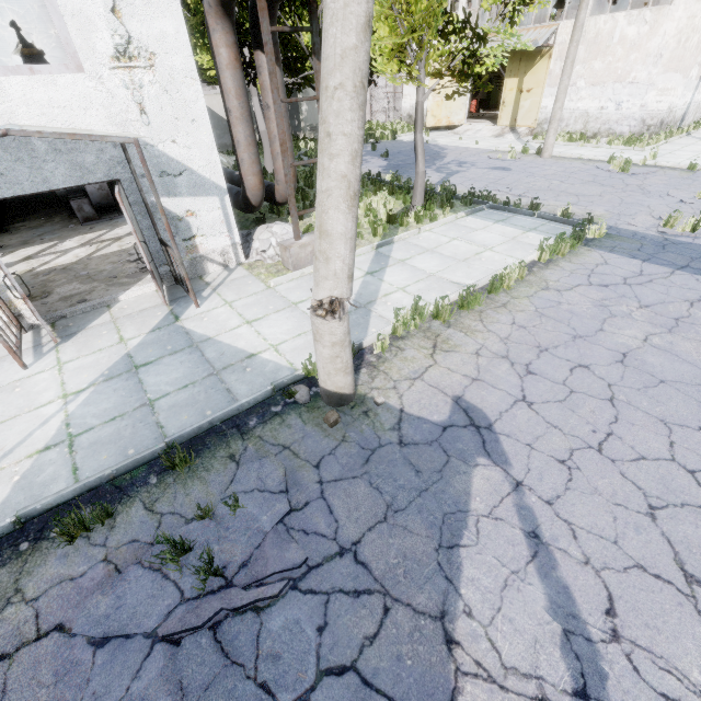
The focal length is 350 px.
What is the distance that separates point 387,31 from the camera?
7871mm

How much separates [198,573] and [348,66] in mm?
4537

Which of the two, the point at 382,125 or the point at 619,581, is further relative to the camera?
the point at 382,125

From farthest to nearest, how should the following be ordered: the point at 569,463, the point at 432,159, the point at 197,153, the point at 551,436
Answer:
1. the point at 432,159
2. the point at 197,153
3. the point at 551,436
4. the point at 569,463

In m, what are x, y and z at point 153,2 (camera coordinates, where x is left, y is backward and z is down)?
(3.32, -5.91, -5.87)

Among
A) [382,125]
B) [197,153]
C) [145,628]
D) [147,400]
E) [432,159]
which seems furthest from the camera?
[382,125]

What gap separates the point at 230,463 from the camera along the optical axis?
4180 mm

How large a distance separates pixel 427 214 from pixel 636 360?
24.0 ft

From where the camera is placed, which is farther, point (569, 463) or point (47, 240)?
point (47, 240)

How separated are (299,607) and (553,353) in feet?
15.9

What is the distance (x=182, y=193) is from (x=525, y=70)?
24490mm

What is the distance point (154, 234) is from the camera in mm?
7496

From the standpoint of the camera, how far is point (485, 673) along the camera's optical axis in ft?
8.54

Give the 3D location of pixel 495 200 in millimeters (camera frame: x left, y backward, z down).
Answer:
(-4726, -11414, -4869)

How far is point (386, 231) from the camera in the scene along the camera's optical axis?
10.1 meters

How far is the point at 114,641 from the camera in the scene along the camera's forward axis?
288 cm

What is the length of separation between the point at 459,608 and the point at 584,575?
1156 millimetres

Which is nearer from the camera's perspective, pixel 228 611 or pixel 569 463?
pixel 228 611

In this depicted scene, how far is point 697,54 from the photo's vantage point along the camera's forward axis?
17.1 meters

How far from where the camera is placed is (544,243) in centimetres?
880

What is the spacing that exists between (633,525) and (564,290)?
4.80m

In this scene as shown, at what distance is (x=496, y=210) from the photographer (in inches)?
435

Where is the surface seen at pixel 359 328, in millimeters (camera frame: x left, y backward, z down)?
(-167, -6301, -404)
